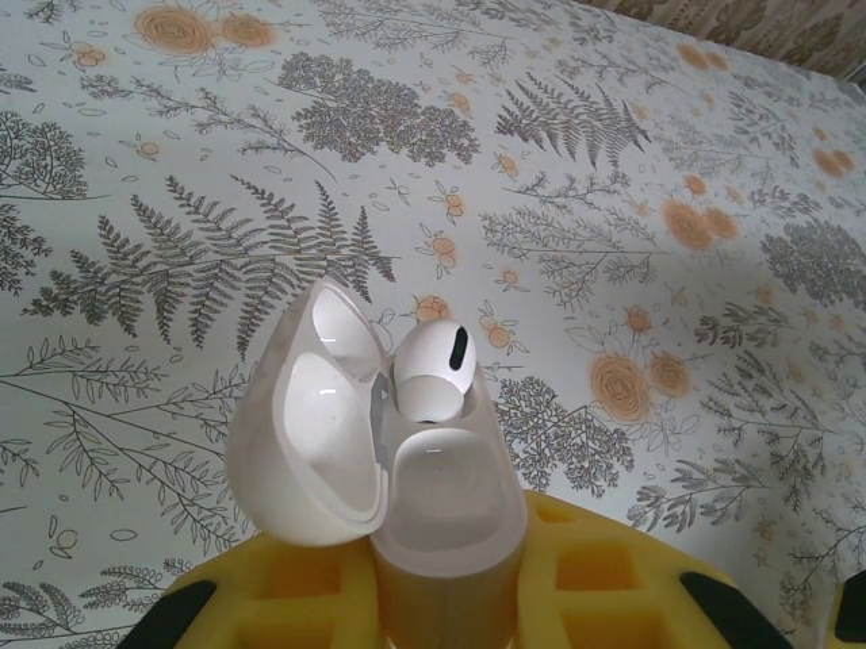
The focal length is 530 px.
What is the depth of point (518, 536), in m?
0.065
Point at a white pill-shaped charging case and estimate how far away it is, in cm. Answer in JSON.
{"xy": [329, 467], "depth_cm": 6.4}
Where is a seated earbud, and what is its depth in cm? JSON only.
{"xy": [435, 358], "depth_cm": 9.2}
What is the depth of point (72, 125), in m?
0.249
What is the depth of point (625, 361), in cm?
31.0
